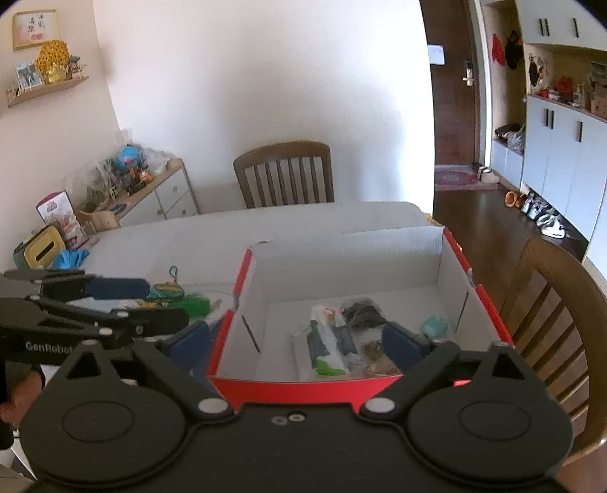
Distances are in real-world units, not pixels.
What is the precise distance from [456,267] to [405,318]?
0.10m

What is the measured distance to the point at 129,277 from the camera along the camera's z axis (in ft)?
1.95

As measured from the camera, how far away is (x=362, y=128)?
3.896ft

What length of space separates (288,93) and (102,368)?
4.323 ft

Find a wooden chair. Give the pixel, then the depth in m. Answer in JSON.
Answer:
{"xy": [285, 175], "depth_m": 1.306}

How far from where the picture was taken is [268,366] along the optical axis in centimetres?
34.8

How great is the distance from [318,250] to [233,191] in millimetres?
1172

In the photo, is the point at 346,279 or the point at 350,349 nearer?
the point at 350,349

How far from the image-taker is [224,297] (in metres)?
0.48

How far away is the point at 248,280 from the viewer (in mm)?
360

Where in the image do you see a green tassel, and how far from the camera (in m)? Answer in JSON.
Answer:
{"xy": [195, 306], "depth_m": 0.454}

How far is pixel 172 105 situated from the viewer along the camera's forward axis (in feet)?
3.87

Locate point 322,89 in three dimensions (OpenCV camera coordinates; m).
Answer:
(0.114, -0.758, 1.096)

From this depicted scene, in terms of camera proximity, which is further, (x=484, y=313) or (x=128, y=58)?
(x=128, y=58)

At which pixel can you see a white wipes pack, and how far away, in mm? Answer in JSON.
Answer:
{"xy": [326, 349], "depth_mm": 295}

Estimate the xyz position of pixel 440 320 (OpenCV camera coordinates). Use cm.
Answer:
(18.5, 7.9, 32.7)

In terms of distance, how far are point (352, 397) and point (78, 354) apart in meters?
0.21

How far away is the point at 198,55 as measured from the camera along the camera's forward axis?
3.347 feet

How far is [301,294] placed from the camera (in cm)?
42.9

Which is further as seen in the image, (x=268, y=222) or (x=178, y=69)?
(x=178, y=69)

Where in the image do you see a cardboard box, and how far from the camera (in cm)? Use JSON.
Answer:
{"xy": [452, 273], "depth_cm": 32.9}
